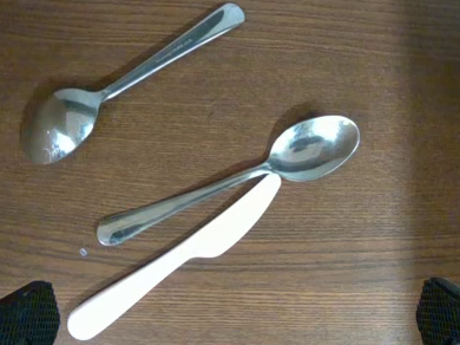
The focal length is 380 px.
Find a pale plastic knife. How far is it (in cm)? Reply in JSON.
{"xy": [207, 245], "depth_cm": 26.9}
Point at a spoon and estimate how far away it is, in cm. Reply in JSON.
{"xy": [314, 147], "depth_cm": 27.8}
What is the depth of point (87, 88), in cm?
28.0
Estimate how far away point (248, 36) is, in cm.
29.0
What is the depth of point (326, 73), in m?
0.289
